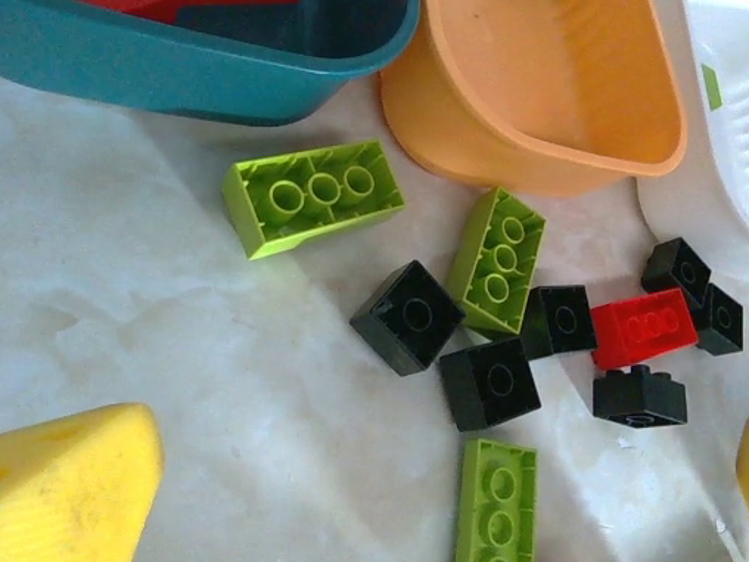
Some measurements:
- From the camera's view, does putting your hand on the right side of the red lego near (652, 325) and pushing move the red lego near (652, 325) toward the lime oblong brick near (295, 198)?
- Yes
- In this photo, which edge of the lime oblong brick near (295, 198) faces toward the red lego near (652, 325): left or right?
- Right
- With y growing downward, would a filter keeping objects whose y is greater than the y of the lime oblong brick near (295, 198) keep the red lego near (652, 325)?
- Yes
